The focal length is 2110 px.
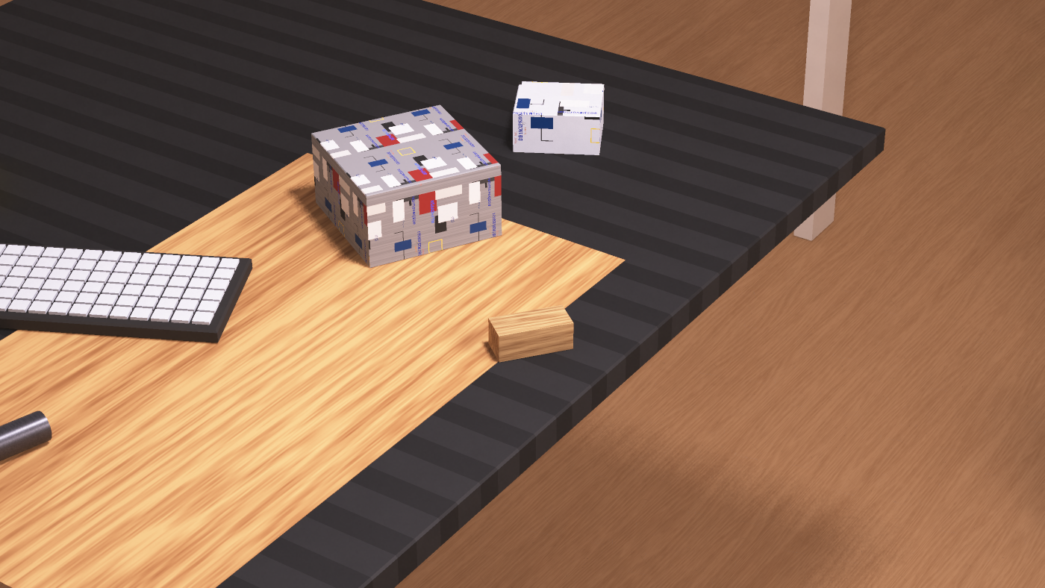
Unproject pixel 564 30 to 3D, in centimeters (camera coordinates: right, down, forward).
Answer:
(9.0, -56.4, 451.9)

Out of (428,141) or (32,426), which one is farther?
(428,141)

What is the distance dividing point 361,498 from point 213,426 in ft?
0.543

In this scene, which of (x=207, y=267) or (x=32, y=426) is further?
(x=207, y=267)

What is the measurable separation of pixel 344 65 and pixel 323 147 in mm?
357

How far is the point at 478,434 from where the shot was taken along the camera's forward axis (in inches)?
69.67

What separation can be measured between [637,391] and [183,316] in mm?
1543

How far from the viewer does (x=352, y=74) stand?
2.360 m

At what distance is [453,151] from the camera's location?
2.033 metres

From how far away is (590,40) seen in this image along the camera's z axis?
447.7cm

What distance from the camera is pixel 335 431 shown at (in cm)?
177.4

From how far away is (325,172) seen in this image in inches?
80.98

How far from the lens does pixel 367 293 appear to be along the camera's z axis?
196.2cm

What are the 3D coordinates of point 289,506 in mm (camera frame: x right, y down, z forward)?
(-187, 170, 1687)

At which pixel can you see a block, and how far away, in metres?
[531, 333], 1.857 metres

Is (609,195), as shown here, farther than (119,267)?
Yes

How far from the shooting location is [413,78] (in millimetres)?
2350

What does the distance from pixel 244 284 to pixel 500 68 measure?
0.525 m
